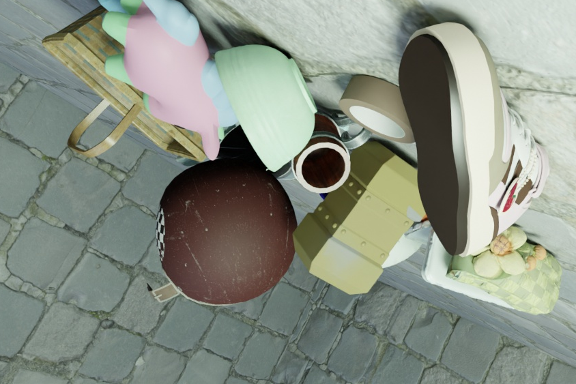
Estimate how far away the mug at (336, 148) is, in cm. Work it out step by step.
Opposite edges: (348, 117), (307, 190)
Physical span ≈ 10.6 cm
Span in the image = √((348 − 307)² + (190 − 117)²) = 84 px
Focal length ≈ 630 px
Distance = focal length × physical span ÷ span in the image = 630 × 10.6 ÷ 84 = 79.5 cm
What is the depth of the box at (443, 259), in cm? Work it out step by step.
Opposite edges: (423, 222), (509, 308)
Physical span ≈ 19.8 cm
Span in the image = √((509 − 423)² + (308 − 222)²) = 122 px
Distance = focal length × physical span ÷ span in the image = 630 × 19.8 ÷ 122 = 102.2 cm
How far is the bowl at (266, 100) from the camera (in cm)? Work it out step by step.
Opposite edges: (237, 46), (289, 162)
Physical span ≈ 14.3 cm
Span in the image = √((289 − 237)² + (162 − 46)²) = 127 px
Distance = focal length × physical span ÷ span in the image = 630 × 14.3 ÷ 127 = 70.9 cm
